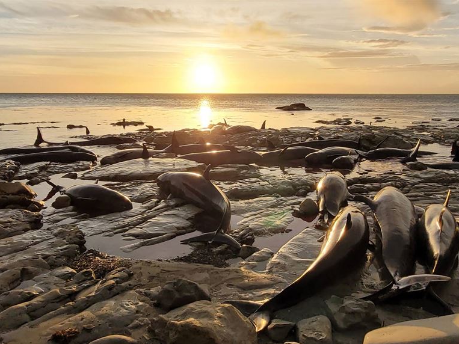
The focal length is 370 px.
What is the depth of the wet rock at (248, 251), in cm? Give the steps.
Edges: (239, 257), (256, 247)
True size ≈ 33.0 cm
Size in pixels = sqrt((256 - 239)^2 + (257 - 247)^2) = 20 px
Depth = focal length * true size / size in pixels = 370 * 33.0 / 20 = 610.5 cm
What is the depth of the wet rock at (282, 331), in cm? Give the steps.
Edges: (287, 320), (272, 340)
True size ≈ 25.8 cm
Size in pixels = sqrt((287 - 272)^2 + (340 - 320)^2) = 25 px
Depth = focal length * true size / size in pixels = 370 * 25.8 / 25 = 381.8 cm
